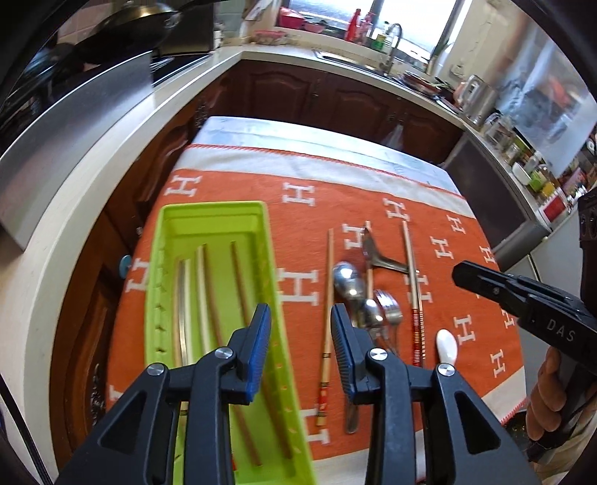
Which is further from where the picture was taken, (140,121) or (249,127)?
(249,127)

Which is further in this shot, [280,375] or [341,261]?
[341,261]

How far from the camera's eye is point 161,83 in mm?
311

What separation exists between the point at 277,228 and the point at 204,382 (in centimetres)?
24.1

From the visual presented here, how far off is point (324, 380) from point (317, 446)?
7.2cm

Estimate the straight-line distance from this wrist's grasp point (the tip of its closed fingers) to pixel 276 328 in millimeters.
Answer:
65

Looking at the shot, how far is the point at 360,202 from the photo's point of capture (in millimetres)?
356

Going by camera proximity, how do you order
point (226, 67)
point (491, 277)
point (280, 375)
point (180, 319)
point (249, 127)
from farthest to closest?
point (226, 67) → point (249, 127) → point (180, 319) → point (280, 375) → point (491, 277)

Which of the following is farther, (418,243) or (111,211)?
(418,243)

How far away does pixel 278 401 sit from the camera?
0.585ft

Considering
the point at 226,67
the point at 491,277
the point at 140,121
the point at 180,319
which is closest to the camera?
the point at 491,277

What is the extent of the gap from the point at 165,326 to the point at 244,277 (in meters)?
0.100

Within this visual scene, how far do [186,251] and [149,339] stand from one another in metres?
0.118

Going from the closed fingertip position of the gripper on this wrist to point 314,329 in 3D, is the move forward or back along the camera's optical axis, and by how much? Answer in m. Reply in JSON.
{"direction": "forward", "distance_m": 0.101}

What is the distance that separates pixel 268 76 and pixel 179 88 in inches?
22.68

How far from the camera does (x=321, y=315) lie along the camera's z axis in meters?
0.242

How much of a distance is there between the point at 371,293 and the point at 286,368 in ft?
0.487

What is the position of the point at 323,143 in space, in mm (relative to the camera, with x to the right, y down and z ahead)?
(56, -232, 444)

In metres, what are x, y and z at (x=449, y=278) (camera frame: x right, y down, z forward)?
(0.250, 0.040, 0.317)

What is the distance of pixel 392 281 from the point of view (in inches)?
11.32

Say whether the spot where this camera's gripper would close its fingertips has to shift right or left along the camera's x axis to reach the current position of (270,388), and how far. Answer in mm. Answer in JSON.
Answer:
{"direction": "left", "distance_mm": 25}

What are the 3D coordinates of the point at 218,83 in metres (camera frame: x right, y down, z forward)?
(-0.237, -0.512, 0.520)

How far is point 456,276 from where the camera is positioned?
138 mm

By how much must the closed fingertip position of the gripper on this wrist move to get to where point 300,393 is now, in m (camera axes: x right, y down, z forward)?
(0.004, 0.100, 0.062)

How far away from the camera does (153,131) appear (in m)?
0.255

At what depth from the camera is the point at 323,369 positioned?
0.679 ft

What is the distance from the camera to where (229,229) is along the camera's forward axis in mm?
263
